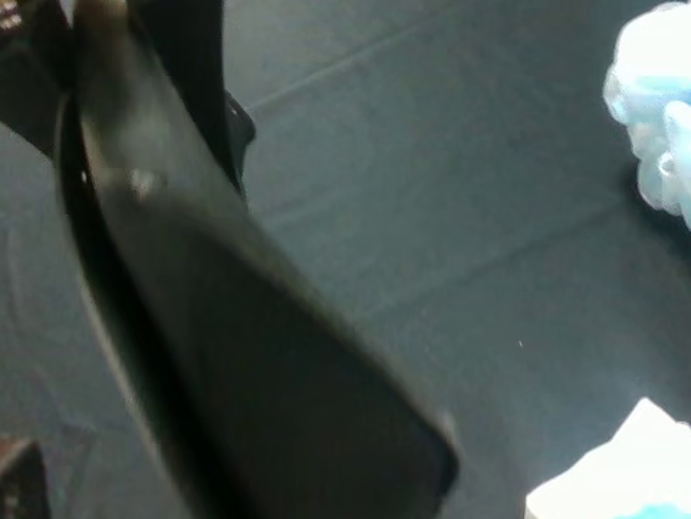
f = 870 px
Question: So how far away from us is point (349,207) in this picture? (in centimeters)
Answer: Point (349,207) sits about 52.2 centimeters away.

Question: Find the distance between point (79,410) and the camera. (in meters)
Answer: Maybe 0.463 meters.

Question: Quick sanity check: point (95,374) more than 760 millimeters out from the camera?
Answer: no

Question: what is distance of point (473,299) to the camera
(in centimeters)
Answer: 47.1 centimeters, roughly.

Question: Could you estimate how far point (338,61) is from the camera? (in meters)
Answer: Maybe 0.606 meters.

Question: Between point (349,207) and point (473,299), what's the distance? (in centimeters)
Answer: It comes to 9.8 centimeters.

